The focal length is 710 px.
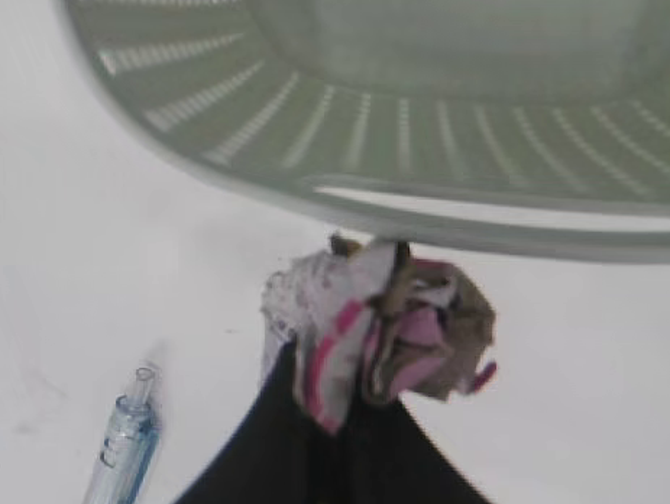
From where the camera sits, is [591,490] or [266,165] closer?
[266,165]

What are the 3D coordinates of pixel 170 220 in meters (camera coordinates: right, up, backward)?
(-0.049, 0.009, -0.209)

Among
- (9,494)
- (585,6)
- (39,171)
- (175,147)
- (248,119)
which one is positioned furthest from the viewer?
(9,494)

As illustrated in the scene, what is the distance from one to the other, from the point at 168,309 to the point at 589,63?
0.458 feet

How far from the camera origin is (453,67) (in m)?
0.191

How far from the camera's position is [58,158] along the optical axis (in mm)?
206

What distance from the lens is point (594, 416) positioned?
0.720ft

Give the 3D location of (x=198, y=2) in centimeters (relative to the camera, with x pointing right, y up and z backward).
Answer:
(-3.0, 5.5, -15.4)

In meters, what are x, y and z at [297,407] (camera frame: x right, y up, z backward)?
(-0.005, -0.021, -0.095)

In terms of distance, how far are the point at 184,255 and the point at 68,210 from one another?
37 mm

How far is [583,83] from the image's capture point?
0.191 meters

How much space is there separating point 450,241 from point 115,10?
0.223ft

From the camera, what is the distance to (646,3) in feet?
0.601

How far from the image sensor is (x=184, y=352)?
0.726 ft

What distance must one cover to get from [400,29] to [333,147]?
0.062 m

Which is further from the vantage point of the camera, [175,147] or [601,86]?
[601,86]

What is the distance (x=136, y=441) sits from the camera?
22.3 cm

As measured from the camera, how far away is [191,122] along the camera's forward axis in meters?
0.124

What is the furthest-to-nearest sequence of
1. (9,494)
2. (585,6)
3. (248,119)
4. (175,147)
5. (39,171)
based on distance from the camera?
(9,494) → (39,171) → (585,6) → (248,119) → (175,147)

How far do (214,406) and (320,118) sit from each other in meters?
0.108

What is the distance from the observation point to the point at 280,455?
0.084m

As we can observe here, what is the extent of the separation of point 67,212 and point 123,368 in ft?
0.170

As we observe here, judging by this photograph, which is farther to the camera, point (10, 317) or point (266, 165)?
point (10, 317)
